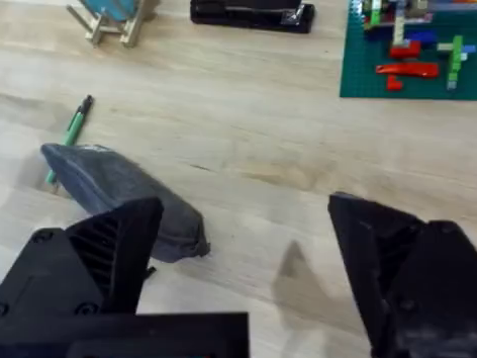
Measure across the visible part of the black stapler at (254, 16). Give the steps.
Real size ≈ 18.1 cm
Opposite edges: (191, 16), (313, 16)
Size in the image = 313 - 191 = 122 px
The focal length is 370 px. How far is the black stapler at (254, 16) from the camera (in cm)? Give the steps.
Distance from the camera = focal length · real size / size in the image = 370 · 18.1 / 122 = 54.9 cm
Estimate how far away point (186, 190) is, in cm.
48.8
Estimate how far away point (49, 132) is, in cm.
58.0
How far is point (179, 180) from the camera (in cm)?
49.5
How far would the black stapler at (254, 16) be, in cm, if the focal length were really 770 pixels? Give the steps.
Distance from the camera = focal length · real size / size in the image = 770 · 18.1 / 122 = 114.2 cm
